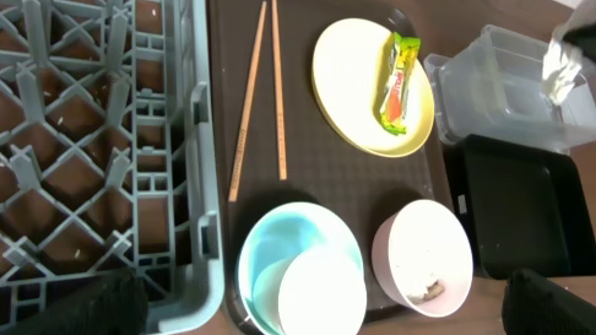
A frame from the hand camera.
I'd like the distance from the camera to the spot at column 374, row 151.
about 473 mm
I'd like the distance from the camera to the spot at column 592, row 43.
about 371 mm
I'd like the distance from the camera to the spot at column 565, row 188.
about 624 mm
